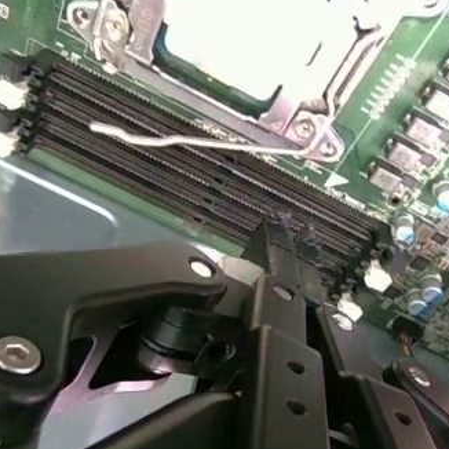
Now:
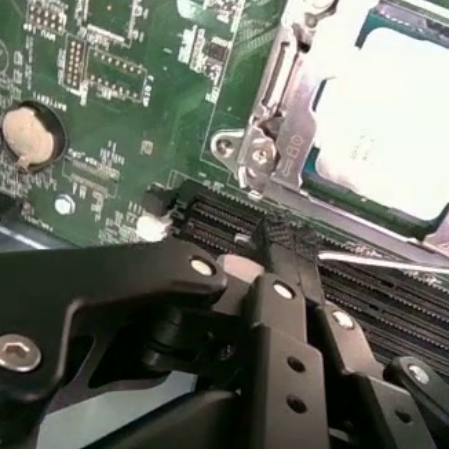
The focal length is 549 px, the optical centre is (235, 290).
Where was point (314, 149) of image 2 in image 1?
[163, 25]
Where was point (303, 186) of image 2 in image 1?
[154, 61]
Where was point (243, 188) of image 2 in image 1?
[99, 60]
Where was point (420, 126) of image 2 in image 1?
[255, 10]
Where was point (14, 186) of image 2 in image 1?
out of view
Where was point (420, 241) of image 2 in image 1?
[256, 120]
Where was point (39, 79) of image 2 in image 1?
out of view
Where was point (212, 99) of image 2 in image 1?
out of view
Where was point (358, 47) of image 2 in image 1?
out of view
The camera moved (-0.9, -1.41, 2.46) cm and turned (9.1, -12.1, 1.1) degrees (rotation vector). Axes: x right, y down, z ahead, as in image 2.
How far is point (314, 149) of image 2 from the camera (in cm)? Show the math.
Match in image 1: (163, 25)
Lens distortion: small
With the camera's turn undone = (163, 25) rotated by (-9.1, 12.1, -1.1) degrees = (277, 127)
Shift in x = 277 − 314 = -37 px
Pixels from centre = 277 − 235 = 42 px
Depth = (focal length × move right − pixels from centre × move ahead) / shift = (549 × (-0.9) − 42 × 2.46) / (-37) = (-494.1 − 103.32) / (-37) = -597.42 / (-37) = 16.1 cm
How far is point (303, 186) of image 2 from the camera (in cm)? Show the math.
Match in image 1: (154, 61)
Lens distortion: small
With the camera's turn undone = (154, 61) rotated by (-9.1, 12.1, -1.1) degrees = (269, 160)
Shift in x = 269 − 303 = -34 px
Pixels from centre = 269 − 235 = 34 px
Depth = (focal length × move right − pixels from centre × move ahead) / shift = (549 × (-0.9) − 34 × 2.46) / (-34) = (-494.1 − 83.64) / (-34) = -577.74 / (-34) = 17.0 cm
